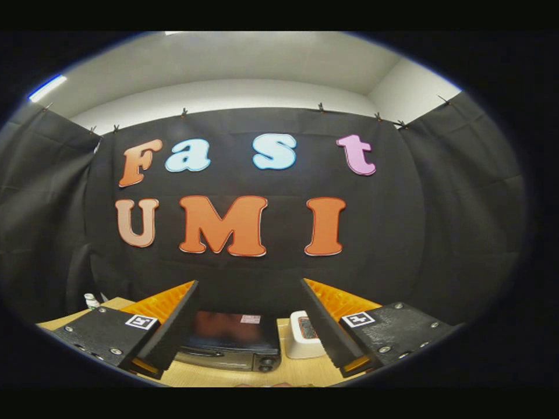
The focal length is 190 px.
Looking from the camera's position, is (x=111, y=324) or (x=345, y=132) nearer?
(x=111, y=324)

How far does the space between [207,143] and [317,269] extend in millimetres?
860

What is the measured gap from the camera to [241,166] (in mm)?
835

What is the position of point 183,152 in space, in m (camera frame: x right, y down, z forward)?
(-0.475, -0.342, 0.838)

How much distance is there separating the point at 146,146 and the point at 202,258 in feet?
2.627

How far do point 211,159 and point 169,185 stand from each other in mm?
255

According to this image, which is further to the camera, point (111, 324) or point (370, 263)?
point (370, 263)

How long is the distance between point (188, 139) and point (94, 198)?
767mm

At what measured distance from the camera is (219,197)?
2.642 feet

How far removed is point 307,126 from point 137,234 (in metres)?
1.090

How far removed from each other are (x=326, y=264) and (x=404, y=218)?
518 millimetres

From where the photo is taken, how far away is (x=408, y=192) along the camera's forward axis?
0.887 m

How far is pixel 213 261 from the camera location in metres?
0.758

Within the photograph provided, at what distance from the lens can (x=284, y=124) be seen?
89.9cm

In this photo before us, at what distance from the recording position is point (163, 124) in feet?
2.872

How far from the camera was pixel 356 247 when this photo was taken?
80.9cm

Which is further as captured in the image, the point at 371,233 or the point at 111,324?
the point at 371,233

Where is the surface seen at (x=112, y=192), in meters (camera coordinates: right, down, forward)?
(-0.965, -0.128, 0.794)

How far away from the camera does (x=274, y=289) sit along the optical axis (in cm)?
75.4

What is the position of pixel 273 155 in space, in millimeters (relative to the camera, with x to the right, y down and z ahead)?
(-20, -286, 853)

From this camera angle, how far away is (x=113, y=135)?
2.783 ft
